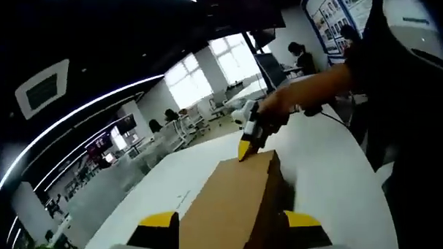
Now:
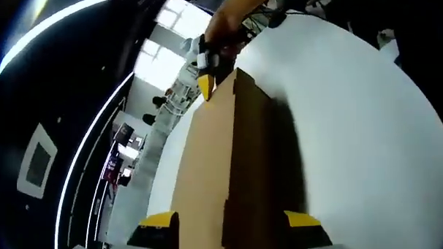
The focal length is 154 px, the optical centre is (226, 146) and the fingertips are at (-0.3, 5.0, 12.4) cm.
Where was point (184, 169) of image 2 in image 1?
[200, 204]
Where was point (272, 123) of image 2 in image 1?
[280, 199]
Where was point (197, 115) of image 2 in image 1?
[222, 166]
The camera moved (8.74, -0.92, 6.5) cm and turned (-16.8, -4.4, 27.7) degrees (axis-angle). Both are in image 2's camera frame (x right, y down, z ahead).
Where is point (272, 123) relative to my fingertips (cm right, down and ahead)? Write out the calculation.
In image 1: (280, 199)
Lens distortion: too large to triangulate
Estimated depth ≈ 24.6 cm
Right of the camera ≈ 7.6 cm
Down from the camera ≈ -3.7 cm
Offset = (right, down, depth) - fingertips = (7.6, -3.7, 24.6) - (-0.3, 5.0, 12.4) = (7.9, -8.7, 12.2) cm
Would the fingertips close on that exact spot? no
